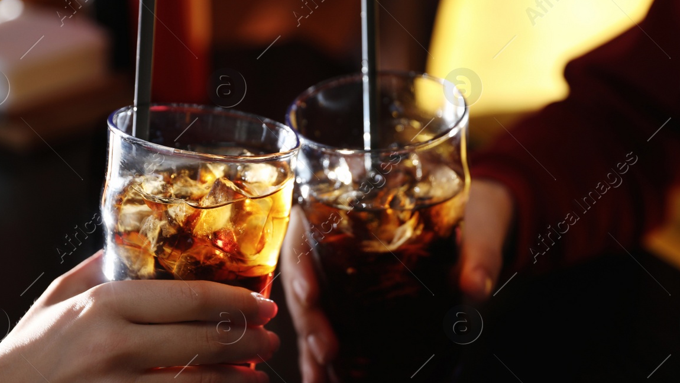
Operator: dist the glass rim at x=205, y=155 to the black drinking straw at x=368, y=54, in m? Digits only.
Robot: 0.121
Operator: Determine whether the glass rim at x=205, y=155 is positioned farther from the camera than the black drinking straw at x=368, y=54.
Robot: no
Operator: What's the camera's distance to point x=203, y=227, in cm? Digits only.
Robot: 49.4
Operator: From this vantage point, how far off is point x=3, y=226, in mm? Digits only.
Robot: 656
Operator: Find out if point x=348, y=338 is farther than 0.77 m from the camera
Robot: no
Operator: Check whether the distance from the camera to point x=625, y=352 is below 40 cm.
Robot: no
